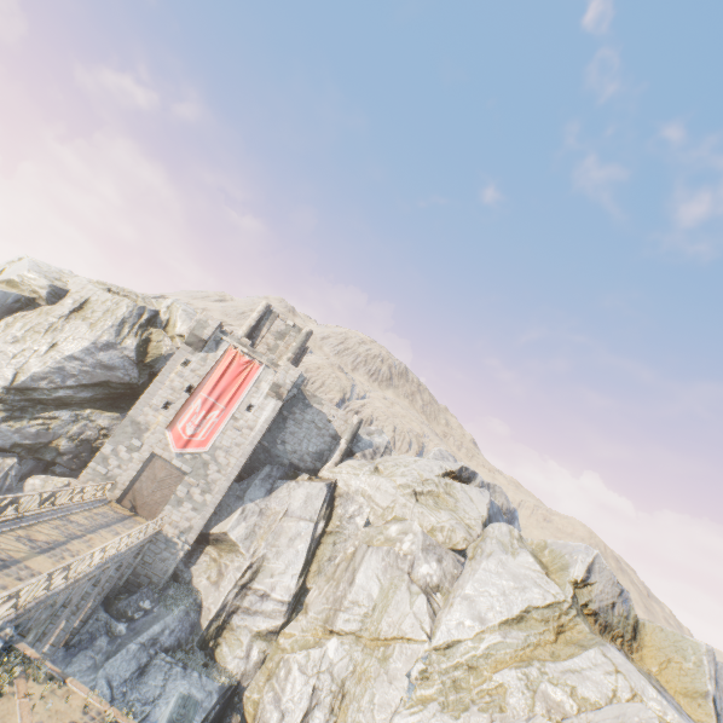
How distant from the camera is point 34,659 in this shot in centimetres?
1074

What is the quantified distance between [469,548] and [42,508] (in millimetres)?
24339

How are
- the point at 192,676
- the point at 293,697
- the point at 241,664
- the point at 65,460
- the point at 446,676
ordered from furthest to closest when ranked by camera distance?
the point at 65,460
the point at 241,664
the point at 192,676
the point at 293,697
the point at 446,676

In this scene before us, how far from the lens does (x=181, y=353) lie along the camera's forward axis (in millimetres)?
30041

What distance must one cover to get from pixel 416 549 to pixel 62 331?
30.1m

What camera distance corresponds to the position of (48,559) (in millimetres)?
15823

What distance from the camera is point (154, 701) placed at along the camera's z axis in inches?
776

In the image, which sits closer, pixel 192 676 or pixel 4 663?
pixel 4 663

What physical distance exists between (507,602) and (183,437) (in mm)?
23428

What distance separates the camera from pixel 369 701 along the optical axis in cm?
1774

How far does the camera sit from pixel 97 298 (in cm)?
3269

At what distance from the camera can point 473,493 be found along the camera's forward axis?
31.5m

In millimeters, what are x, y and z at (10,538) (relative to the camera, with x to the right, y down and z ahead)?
(-14296, 7258, 15685)

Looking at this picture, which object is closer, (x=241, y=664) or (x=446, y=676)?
(x=446, y=676)

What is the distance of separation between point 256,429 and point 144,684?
1560 cm

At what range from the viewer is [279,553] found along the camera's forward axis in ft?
87.7

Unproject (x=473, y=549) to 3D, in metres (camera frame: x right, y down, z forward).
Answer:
(7.27, 12.30, 24.94)

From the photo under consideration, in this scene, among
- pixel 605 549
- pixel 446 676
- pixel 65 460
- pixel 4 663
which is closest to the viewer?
pixel 4 663

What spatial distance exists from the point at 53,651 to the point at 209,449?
13111 mm

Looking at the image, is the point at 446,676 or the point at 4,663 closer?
the point at 4,663

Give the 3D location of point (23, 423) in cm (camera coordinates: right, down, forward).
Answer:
(-2327, 437, 2665)

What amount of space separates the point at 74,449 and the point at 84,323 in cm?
958

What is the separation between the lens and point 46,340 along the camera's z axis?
2888 cm
